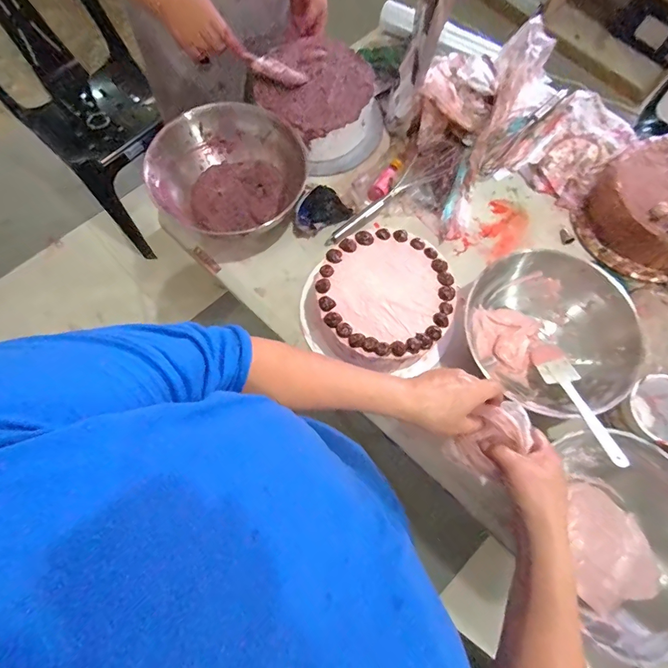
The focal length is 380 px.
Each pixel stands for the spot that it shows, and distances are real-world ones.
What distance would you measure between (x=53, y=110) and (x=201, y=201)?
825 mm

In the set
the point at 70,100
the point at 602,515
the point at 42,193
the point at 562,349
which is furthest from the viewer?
the point at 42,193

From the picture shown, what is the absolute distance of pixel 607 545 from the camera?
49.9 cm

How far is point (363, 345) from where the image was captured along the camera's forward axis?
51.5cm

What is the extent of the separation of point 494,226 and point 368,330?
33.9 cm

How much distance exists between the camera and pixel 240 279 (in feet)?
2.075

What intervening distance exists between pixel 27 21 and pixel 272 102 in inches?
35.23

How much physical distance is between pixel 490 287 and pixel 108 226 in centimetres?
140.3

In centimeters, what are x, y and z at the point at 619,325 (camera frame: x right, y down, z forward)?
(40.8, -1.3, 54.1)

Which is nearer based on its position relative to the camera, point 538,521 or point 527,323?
point 538,521

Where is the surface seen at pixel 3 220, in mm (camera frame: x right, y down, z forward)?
(-1185, -407, 1391)

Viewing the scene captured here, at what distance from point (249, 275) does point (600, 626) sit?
66.3 centimetres

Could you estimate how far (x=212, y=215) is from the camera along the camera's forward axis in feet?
2.118

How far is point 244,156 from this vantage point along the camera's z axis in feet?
2.225

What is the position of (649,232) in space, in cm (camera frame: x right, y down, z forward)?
(48.7, -15.7, 58.3)

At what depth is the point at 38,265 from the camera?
139.6 cm

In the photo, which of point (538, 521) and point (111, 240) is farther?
point (111, 240)

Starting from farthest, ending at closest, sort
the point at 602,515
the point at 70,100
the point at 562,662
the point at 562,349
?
the point at 70,100 → the point at 562,349 → the point at 602,515 → the point at 562,662

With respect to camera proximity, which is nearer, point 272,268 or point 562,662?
point 562,662

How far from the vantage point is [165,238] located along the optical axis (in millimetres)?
1474

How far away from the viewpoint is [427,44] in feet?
1.827

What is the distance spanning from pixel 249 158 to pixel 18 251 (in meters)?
1.276

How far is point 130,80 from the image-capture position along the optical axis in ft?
3.631
